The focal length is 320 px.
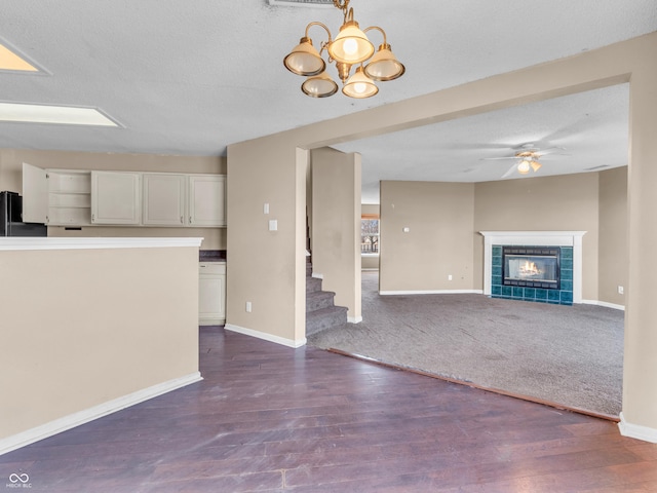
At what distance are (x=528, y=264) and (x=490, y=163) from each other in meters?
2.45

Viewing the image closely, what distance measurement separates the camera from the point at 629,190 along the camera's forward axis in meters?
1.92

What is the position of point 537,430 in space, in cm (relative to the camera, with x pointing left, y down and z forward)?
(-128, 113, 193)

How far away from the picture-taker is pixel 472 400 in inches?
90.2

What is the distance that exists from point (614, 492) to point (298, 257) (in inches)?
112

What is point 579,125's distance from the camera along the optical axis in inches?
134

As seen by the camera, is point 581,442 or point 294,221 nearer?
point 581,442

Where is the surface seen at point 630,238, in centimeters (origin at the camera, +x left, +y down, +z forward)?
(-180, -5, 188)

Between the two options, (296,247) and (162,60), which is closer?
(162,60)

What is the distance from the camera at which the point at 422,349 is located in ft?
11.0

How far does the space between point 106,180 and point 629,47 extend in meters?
5.36

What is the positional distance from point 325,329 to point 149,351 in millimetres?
2237

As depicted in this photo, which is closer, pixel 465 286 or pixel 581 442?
pixel 581 442

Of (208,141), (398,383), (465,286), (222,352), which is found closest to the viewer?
(398,383)

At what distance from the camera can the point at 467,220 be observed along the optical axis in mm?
7051

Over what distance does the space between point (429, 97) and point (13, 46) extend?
2.83 meters

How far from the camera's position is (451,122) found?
11.0 ft

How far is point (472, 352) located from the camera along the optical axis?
3.25 meters

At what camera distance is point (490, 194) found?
6.82 metres

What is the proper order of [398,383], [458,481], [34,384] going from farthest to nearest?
[398,383], [34,384], [458,481]

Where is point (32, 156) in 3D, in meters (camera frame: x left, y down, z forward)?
(4.11, -1.25, 4.38)

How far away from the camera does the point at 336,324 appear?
4.30 metres

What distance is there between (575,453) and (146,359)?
9.02ft
